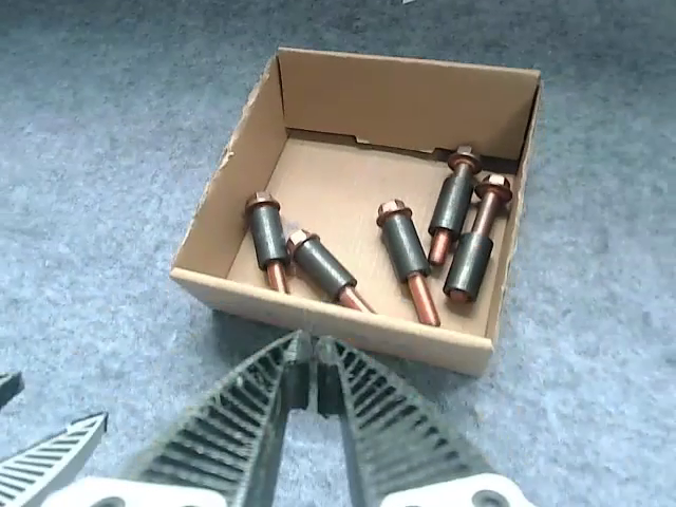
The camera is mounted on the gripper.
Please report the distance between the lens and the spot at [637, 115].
29 cm
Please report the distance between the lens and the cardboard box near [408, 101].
27 cm
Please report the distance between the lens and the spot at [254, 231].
27 cm
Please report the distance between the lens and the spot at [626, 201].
26 cm
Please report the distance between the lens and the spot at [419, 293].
24 cm
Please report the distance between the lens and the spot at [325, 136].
31 cm
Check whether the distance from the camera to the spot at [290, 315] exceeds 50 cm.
no
